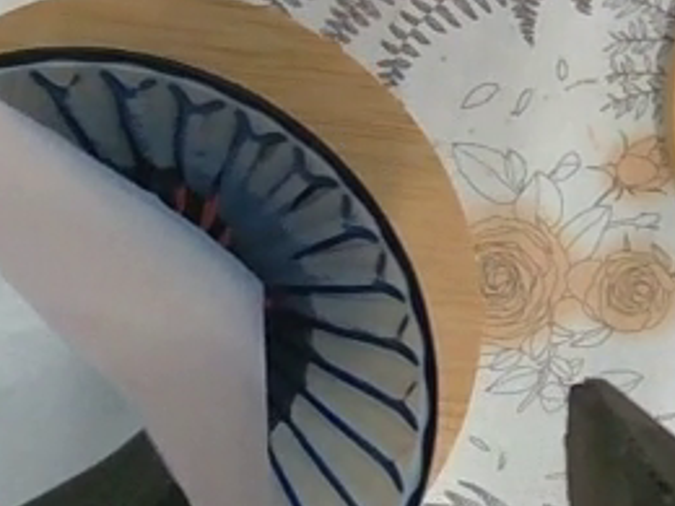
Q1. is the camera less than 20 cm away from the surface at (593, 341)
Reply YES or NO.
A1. NO.

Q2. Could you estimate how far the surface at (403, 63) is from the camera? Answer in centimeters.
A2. 34.0 cm.

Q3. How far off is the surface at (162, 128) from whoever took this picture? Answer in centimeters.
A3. 15.0 cm.

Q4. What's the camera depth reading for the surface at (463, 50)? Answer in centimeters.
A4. 33.9 cm.

